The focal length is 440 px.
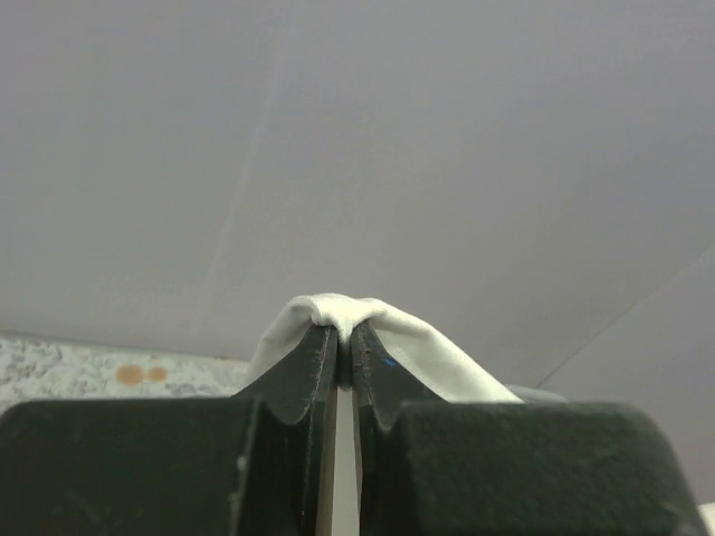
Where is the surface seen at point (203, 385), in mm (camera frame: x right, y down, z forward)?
(-239, 187, 719)

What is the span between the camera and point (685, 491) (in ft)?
0.098

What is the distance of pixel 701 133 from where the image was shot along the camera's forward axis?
2.067ft

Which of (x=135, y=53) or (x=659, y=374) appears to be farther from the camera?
(x=659, y=374)

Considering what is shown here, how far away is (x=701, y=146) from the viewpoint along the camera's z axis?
64.8cm

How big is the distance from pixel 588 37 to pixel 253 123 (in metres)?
0.407

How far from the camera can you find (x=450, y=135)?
568mm

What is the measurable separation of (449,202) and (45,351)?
2.109 feet

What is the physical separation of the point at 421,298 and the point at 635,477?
75.8 centimetres

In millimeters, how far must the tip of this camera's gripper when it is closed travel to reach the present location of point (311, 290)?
573

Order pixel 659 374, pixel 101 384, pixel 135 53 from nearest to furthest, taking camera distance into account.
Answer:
pixel 135 53 → pixel 101 384 → pixel 659 374

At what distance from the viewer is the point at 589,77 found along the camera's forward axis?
0.543 meters

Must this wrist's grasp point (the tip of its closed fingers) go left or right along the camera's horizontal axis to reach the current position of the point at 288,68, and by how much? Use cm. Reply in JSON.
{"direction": "left", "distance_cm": 6.5}

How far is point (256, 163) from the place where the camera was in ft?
1.805

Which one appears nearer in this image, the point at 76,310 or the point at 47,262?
the point at 47,262

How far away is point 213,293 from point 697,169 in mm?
782

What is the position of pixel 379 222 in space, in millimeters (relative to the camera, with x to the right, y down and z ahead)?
(45, -73, 647)

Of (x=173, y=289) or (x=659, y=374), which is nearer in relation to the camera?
(x=173, y=289)

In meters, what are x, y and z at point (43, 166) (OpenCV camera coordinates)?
(-0.357, -0.123, 0.506)

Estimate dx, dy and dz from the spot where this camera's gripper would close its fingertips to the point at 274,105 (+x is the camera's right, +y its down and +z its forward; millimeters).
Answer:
(-85, -210, 355)

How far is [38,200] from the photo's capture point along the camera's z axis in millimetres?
533

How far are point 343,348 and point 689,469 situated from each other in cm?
9.5

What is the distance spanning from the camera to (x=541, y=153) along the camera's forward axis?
610 millimetres

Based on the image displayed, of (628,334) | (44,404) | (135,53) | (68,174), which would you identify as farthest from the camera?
(628,334)

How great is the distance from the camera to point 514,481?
0.030 meters

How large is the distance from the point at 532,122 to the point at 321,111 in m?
0.280

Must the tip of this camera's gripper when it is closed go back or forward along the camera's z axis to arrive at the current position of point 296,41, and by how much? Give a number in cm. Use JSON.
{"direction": "forward", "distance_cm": 31.2}
